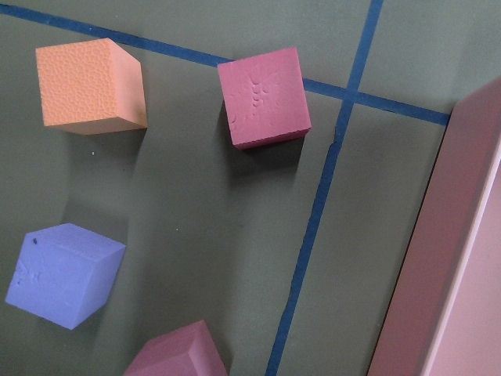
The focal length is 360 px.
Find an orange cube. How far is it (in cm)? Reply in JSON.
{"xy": [91, 80], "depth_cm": 27.5}
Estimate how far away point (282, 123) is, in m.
0.27
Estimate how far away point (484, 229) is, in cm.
31.2
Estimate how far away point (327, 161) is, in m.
0.32
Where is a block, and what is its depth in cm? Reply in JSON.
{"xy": [68, 264], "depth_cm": 28.3}
